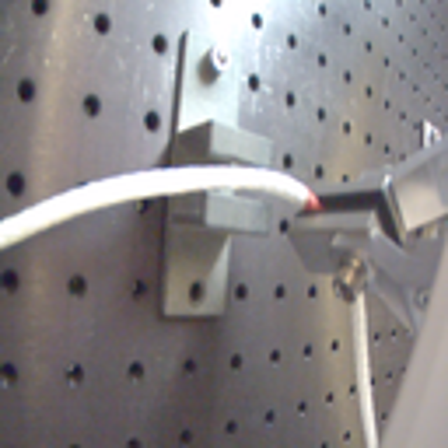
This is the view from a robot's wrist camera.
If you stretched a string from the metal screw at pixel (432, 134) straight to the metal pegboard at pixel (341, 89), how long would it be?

About 14.0 cm apart.

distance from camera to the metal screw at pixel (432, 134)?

Estimated at 29.3 cm.

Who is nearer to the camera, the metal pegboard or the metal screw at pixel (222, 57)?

Should be the metal screw.

